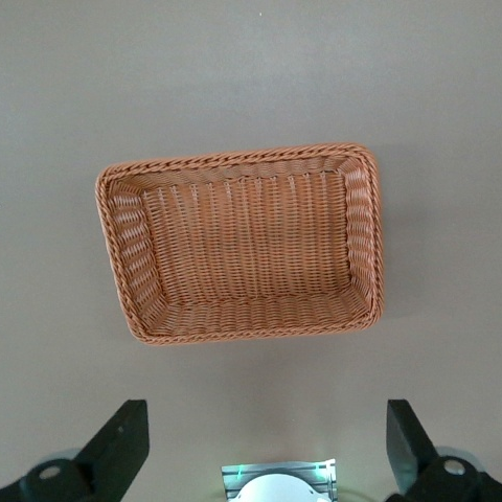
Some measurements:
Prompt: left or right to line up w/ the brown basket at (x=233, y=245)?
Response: Left.

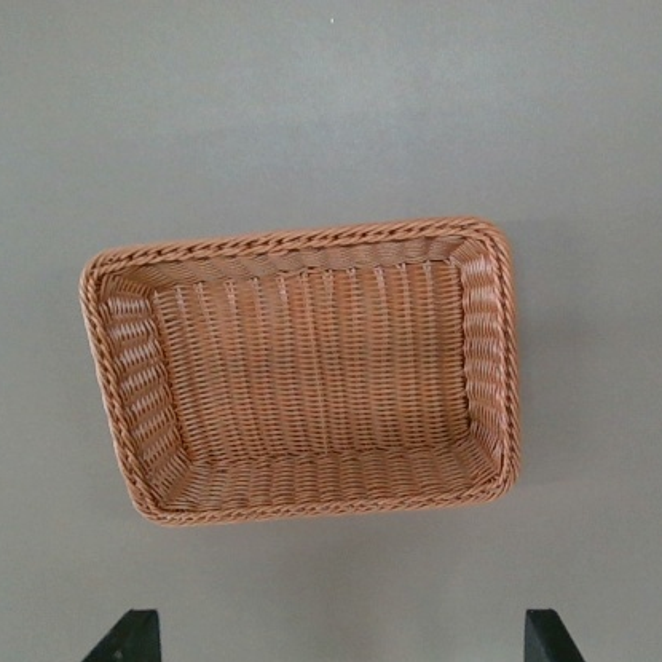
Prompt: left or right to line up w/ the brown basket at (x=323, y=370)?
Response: Left.

